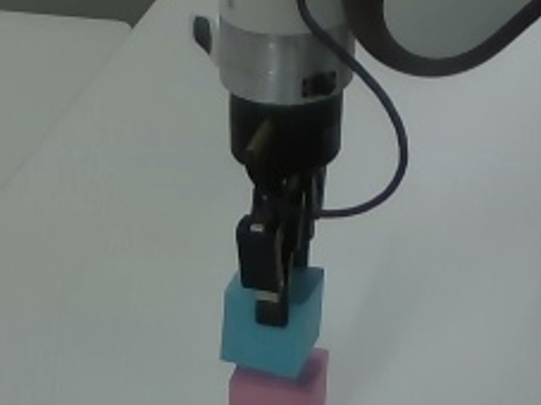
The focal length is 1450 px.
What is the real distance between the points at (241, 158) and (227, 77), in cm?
5.9
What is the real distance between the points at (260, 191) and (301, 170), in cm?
3.1
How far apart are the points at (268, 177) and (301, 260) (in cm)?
12.0
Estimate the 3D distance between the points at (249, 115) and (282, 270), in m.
0.12
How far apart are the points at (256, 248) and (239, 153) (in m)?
0.07
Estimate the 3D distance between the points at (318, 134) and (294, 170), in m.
0.03
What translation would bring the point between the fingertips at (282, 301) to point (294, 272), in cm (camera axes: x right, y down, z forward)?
1.0, -2.2, 1.3
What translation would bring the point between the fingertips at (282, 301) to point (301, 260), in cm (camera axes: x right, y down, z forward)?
1.4, -3.0, 0.4
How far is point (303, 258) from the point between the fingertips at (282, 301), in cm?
3.5
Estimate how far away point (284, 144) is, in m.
0.94
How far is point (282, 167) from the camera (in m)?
0.95
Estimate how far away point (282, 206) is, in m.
0.97
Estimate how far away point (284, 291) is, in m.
1.02
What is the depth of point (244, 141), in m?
0.96
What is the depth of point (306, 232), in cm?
104.9
